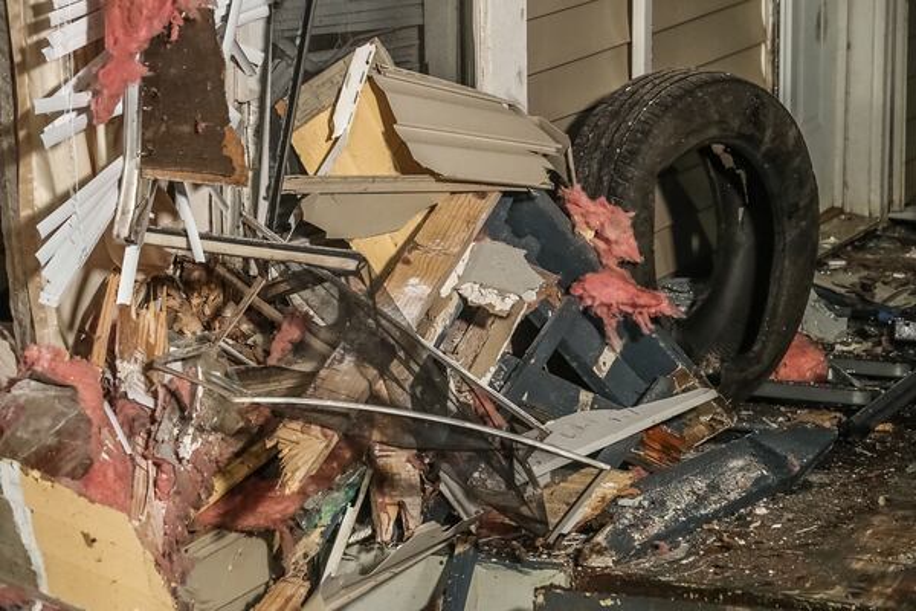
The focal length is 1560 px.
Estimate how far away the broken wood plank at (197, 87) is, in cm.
322.1
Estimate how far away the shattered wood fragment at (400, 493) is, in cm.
369.5
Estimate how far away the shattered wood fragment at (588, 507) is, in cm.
381.1
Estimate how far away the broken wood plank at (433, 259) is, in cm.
380.1
